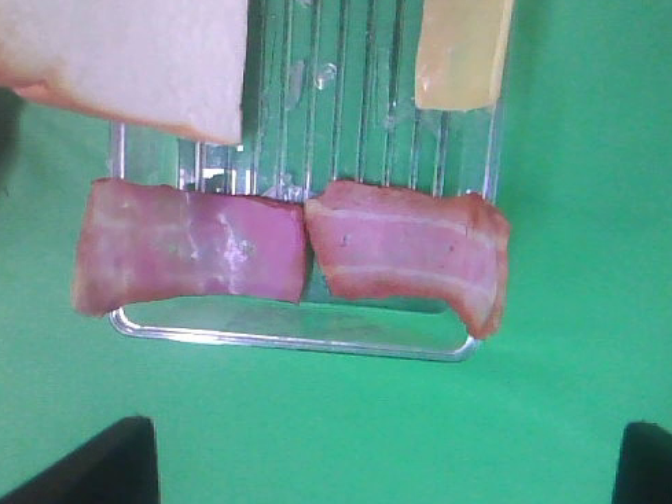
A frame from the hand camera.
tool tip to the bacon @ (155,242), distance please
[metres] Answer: 0.168
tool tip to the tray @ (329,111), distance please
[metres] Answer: 0.193
